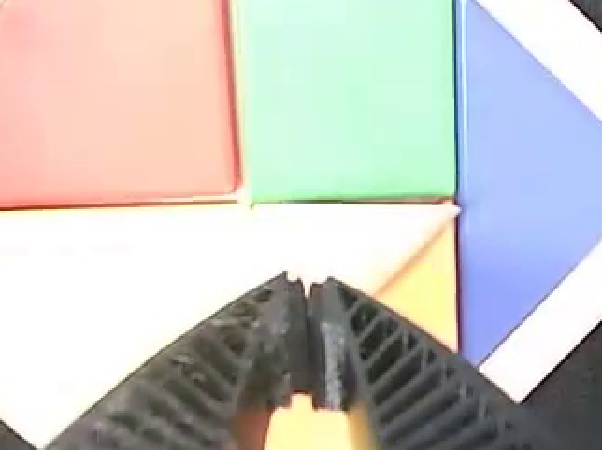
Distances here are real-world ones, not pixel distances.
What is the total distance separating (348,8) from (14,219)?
2.73 inches

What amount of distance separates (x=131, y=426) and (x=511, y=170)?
0.082 metres

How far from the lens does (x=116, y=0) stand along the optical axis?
0.476 feet

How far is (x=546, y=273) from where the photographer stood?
0.499 ft

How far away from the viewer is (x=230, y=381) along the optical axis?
0.109 meters

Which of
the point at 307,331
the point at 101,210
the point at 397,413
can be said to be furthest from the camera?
the point at 101,210

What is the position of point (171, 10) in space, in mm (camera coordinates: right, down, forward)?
(-22, -37, 145)

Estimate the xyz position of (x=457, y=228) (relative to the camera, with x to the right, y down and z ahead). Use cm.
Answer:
(2.8, 0.1, 15.3)

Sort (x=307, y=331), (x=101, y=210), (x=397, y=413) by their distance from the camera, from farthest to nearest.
(x=101, y=210)
(x=307, y=331)
(x=397, y=413)

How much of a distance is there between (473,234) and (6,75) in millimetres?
86

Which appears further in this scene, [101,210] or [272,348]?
[101,210]

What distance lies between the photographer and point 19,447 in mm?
163

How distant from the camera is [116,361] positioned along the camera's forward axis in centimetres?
15.8

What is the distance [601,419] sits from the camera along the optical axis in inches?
6.30

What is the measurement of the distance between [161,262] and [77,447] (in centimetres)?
6.0

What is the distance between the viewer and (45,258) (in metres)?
0.155

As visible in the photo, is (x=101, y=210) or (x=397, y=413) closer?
(x=397, y=413)

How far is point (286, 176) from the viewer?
0.494 feet

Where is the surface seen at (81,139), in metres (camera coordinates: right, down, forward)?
(-0.038, -0.015, 0.150)

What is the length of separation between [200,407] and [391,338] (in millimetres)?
28

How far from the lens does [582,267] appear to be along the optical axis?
152 mm

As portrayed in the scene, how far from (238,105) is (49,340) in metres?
0.055

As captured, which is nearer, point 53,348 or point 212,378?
point 212,378
